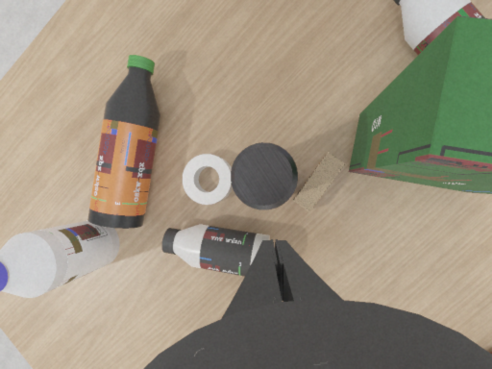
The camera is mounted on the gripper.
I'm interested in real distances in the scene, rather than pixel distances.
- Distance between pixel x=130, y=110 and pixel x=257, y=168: 0.180 m
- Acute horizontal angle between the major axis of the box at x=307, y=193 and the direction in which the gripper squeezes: 55°
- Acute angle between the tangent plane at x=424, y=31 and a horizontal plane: 56°
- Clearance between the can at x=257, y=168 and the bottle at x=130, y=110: 0.119 m
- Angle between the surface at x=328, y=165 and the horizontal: 0°
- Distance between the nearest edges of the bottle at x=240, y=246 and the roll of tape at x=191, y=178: 0.024 m
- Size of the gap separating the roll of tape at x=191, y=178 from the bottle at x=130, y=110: 0.039 m
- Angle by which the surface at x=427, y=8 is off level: 39°
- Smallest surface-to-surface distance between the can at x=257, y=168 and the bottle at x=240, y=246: 0.039 m
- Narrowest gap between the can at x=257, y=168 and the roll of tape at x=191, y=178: 0.023 m
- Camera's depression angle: 81°
